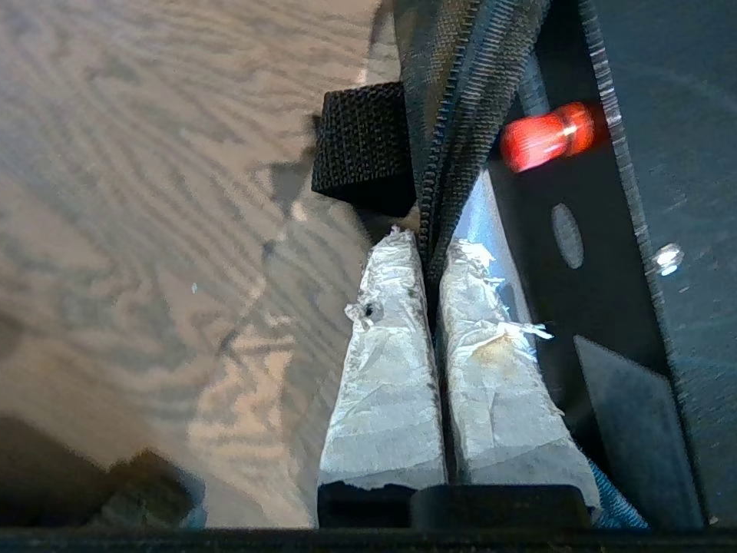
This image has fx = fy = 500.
Question: Estimate how far the point at (31,365) lies from the point at (140,288) in the physical scene. Give it in inches.
Answer: 5.3 inches

Question: how far between the point at (39,219) and the point at (310,325)
Give it in inches.
Answer: 9.0 inches

Question: What is the depth separation between the point at (310,325) and the point at (31,365), the farther of the two? Give it in inches.
Answer: 2.5 inches

Question: Taking depth into account, what's the distance between the point at (87,81) and the point at (107,277)? Give it in inches.
Answer: 5.6 inches

